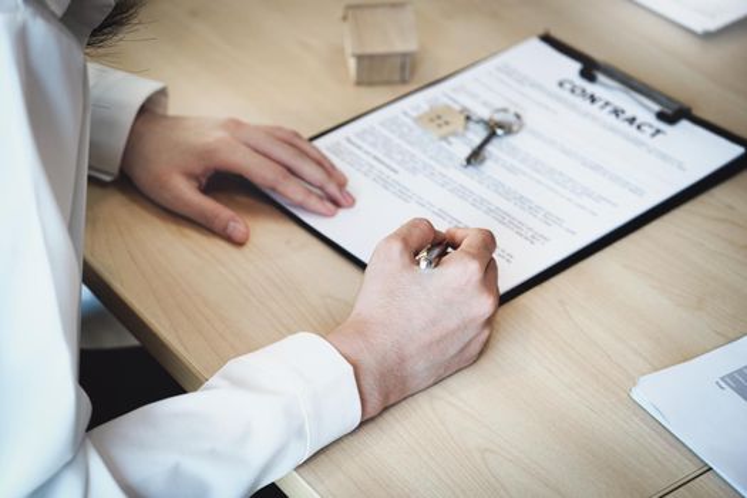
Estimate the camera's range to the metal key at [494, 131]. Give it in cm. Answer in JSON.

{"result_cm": 79.2}

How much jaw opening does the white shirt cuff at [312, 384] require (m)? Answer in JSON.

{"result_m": 0.064}

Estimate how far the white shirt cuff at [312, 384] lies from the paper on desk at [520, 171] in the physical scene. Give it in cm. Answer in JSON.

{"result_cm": 21.9}

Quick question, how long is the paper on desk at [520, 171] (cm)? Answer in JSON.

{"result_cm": 29.1}

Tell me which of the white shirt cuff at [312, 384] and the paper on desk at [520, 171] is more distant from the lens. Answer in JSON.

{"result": "paper on desk"}

